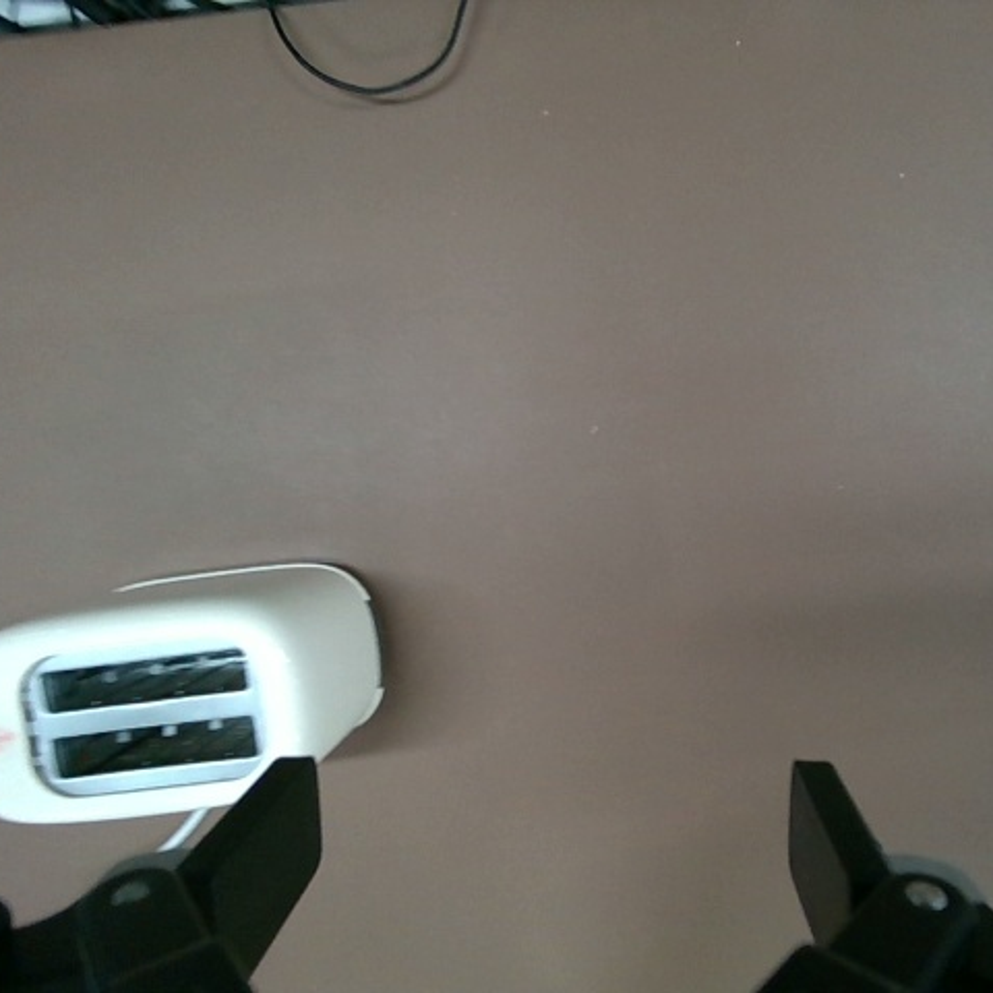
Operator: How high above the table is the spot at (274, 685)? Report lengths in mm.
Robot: 160 millimeters.
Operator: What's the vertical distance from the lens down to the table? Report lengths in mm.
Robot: 631 millimeters.
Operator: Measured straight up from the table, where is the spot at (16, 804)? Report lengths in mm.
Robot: 152 millimeters.
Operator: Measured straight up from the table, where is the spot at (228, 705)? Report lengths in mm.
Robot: 135 millimeters.
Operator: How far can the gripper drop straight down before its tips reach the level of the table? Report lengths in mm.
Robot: 471 millimeters.
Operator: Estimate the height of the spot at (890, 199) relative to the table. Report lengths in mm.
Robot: 0 millimeters.
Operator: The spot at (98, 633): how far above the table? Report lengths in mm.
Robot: 147 millimeters.
